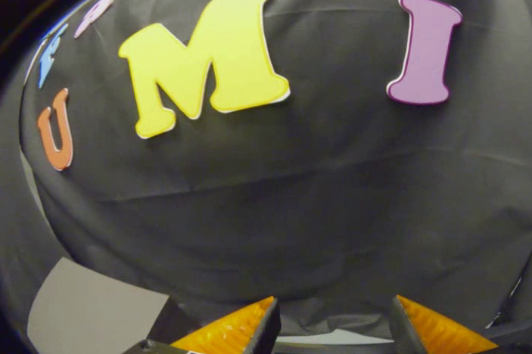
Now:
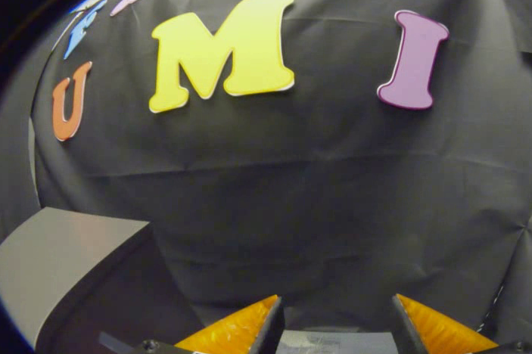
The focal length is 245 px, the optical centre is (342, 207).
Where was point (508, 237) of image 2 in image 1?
[528, 236]
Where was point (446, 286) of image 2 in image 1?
[465, 281]
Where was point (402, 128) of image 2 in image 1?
[416, 125]
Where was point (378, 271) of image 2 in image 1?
[399, 268]
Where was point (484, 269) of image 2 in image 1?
[503, 266]
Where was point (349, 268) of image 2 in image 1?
[369, 267]
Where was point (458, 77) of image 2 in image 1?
[474, 65]
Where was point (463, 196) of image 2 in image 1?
[483, 194]
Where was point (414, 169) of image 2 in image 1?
[431, 168]
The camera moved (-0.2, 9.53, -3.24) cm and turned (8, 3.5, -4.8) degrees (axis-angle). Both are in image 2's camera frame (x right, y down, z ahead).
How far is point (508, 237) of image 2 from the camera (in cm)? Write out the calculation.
Match in image 1: (528, 236)
Lens distortion: too large to triangulate
Estimated depth ≈ 51.8 cm
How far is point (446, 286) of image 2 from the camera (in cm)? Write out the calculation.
Match in image 1: (465, 281)
Lens distortion: too large to triangulate
Estimated depth ≈ 60.0 cm
